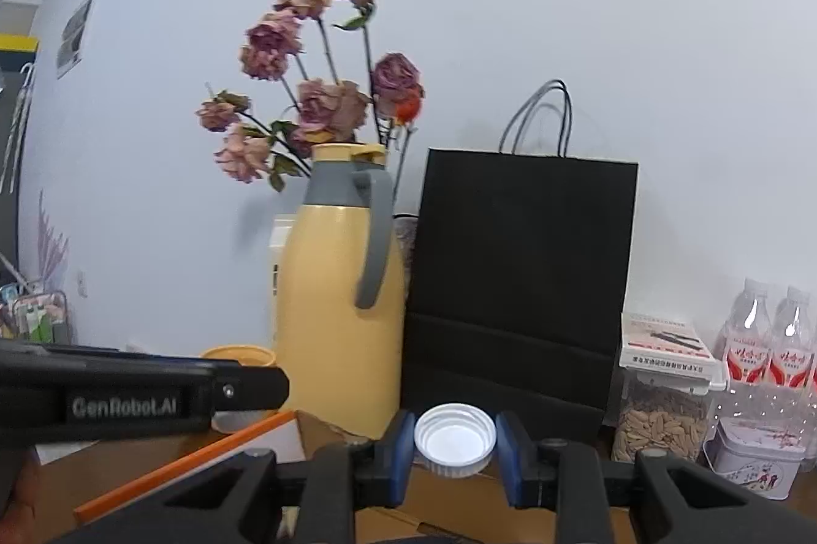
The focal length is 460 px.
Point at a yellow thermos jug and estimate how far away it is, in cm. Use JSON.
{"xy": [339, 283], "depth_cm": 41.7}
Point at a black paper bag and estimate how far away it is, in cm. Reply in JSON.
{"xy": [523, 244], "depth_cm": 49.1}
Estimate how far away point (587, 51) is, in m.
0.514
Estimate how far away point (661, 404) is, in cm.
43.7
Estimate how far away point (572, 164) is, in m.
0.450
